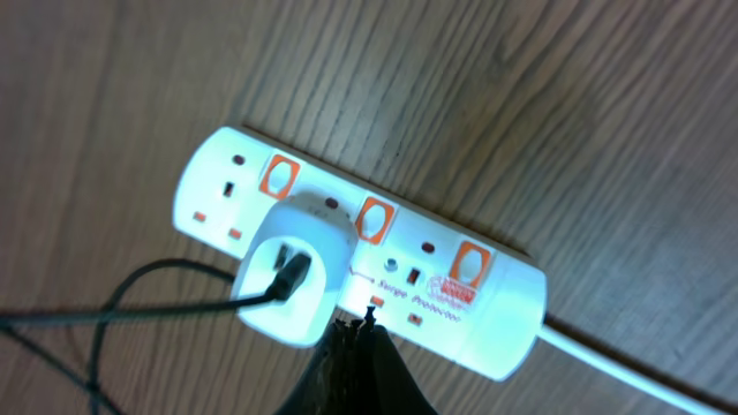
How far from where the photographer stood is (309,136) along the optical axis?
21.3 cm

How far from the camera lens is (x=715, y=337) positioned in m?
0.204

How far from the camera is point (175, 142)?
0.746ft

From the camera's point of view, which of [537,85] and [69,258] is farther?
[69,258]

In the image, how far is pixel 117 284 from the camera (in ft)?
0.845

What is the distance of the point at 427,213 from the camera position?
20.0 cm

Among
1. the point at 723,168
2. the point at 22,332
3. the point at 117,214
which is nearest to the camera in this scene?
the point at 723,168

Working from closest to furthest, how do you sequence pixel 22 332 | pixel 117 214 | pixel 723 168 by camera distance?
pixel 723 168 < pixel 117 214 < pixel 22 332

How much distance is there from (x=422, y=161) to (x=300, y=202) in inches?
2.83

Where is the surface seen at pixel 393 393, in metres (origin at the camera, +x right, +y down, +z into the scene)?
(0.005, 0.030, 0.060)

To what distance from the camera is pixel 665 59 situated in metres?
0.181

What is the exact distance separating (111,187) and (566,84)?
0.277m

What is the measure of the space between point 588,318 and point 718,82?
0.446 ft

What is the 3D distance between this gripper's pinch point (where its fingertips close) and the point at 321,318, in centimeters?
9.2

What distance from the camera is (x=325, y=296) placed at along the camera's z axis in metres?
0.172

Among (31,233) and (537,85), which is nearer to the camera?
(537,85)

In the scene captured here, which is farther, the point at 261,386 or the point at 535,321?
the point at 261,386

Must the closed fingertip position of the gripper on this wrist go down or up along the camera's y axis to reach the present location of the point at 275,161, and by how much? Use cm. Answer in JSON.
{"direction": "up", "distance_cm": 5.8}

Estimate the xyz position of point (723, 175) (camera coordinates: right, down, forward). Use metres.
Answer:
(0.181, -0.015, 0.188)

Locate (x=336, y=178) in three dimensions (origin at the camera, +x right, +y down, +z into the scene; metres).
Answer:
(-0.015, -0.014, 0.195)

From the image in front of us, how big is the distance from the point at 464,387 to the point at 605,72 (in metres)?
0.197

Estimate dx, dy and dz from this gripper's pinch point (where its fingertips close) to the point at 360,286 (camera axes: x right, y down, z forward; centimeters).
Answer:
(-0.3, 0.9, 10.7)

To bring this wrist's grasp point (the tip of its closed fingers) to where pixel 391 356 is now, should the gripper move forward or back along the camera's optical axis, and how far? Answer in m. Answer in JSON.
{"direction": "back", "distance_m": 0.021}

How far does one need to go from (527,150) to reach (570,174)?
0.026 meters

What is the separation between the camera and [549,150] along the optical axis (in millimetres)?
197

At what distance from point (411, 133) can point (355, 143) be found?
0.031 m

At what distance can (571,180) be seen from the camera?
0.650 feet
